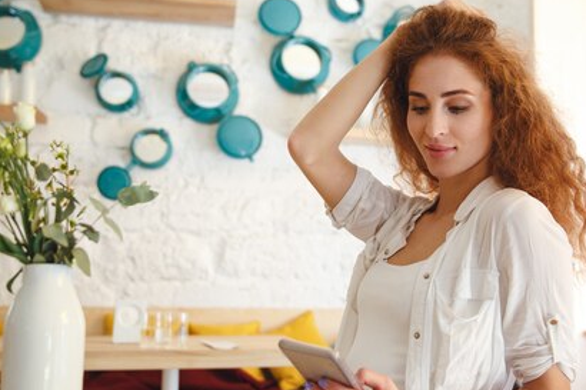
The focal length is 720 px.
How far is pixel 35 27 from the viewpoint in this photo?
360cm

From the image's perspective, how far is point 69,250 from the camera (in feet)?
3.59

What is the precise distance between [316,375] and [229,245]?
2723 mm

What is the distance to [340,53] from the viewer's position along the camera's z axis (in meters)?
3.84

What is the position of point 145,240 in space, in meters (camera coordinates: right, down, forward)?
(-0.72, 0.22, 3.58)

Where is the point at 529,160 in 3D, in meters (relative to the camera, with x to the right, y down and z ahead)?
(0.39, -0.06, 1.17)

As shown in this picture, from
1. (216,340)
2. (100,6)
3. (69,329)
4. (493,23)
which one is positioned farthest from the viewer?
(100,6)

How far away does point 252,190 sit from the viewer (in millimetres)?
3679

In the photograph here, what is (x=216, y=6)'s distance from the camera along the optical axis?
350 cm

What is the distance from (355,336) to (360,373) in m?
0.31

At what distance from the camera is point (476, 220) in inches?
43.2

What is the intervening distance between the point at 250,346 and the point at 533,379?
5.42 feet

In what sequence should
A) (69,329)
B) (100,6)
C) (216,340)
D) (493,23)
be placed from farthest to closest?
(100,6) > (216,340) > (493,23) > (69,329)

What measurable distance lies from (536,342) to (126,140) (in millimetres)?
2935

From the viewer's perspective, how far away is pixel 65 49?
3660mm

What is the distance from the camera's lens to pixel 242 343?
267 cm

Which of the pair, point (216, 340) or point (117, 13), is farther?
point (117, 13)

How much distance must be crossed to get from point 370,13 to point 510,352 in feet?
10.3

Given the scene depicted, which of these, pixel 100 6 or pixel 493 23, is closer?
pixel 493 23

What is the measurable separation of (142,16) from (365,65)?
8.27ft

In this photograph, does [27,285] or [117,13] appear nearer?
[27,285]

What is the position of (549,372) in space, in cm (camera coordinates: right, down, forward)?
(35, 25, 97)

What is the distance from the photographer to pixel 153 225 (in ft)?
11.8
